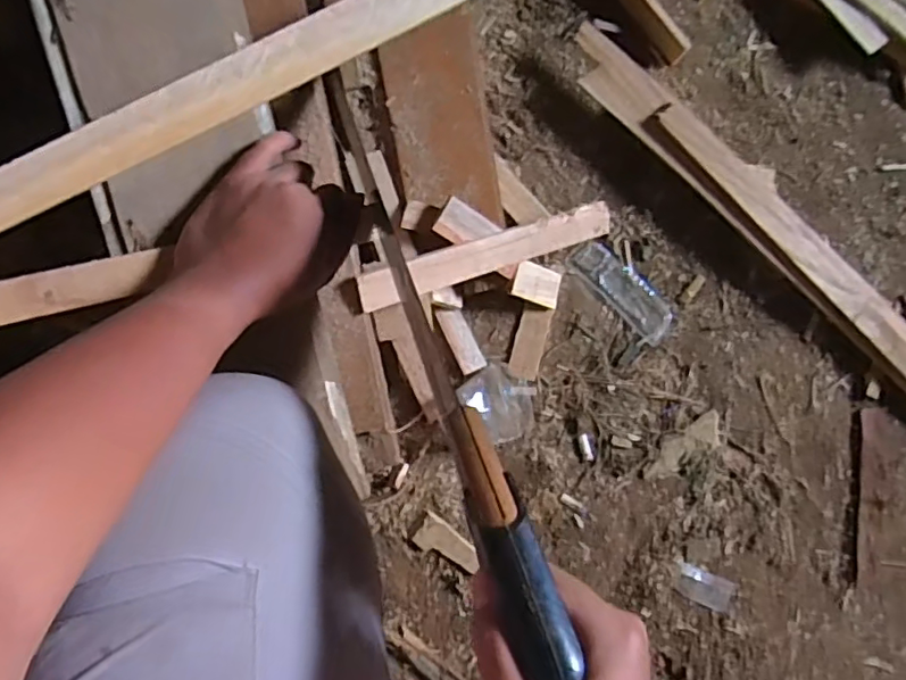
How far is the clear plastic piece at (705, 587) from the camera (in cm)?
67.4
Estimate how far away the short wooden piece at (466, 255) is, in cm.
61.9
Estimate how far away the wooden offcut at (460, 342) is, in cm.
66.9
